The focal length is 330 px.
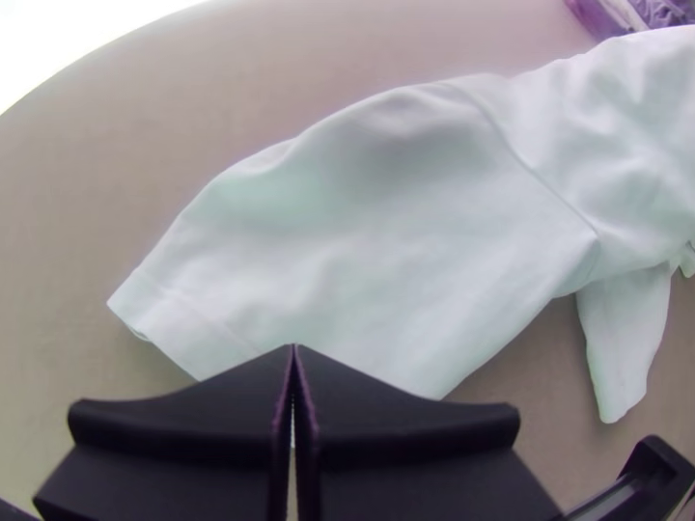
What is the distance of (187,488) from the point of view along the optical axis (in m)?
0.03

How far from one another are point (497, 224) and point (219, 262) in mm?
145

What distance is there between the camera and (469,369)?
142 mm

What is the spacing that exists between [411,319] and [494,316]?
4.1 centimetres

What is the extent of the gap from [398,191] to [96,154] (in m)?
0.20

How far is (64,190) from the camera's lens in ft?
0.55

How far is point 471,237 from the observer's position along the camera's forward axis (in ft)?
0.54

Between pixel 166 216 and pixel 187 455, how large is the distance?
6.60 inches

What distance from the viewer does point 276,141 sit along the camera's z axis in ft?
0.62

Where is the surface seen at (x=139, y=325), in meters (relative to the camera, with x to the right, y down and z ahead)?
(-0.096, 0.031, 0.132)

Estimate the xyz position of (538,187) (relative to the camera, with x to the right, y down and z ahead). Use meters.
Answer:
(0.113, -0.042, 0.169)

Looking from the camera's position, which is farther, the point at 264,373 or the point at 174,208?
the point at 174,208

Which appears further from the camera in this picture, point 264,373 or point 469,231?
point 469,231

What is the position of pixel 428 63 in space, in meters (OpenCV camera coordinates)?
(0.069, -0.152, 0.222)

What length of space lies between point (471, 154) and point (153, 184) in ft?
0.62

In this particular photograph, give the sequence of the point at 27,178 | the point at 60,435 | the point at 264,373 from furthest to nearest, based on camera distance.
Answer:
the point at 27,178 > the point at 60,435 > the point at 264,373

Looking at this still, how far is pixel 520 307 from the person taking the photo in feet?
0.48

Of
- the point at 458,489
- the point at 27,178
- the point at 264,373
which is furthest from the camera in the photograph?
the point at 27,178

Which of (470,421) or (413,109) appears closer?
(470,421)

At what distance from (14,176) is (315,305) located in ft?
0.91

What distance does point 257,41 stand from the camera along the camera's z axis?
0.21m

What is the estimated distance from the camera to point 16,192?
163 mm

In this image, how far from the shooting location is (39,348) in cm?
13.9
